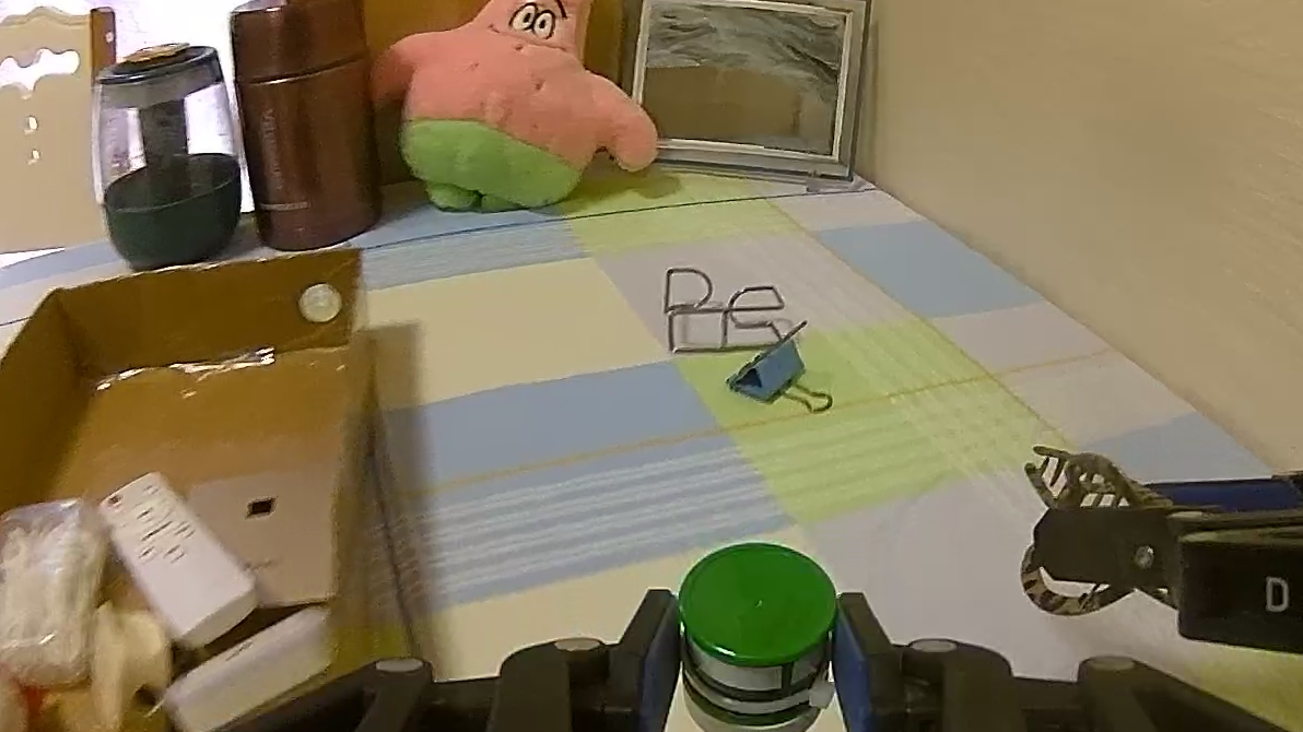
Depth comparison between the brown canister and the green lid: which is farther?
Answer:
brown canister
Depth comparison between the white remote located at (x=201, y=592) and the cardboard box located at (x=220, y=380): which is farther?
Answer:
cardboard box
How wide do my fingers need to spread to hold the green lid, in inches? Number only.
Answer:
1.1
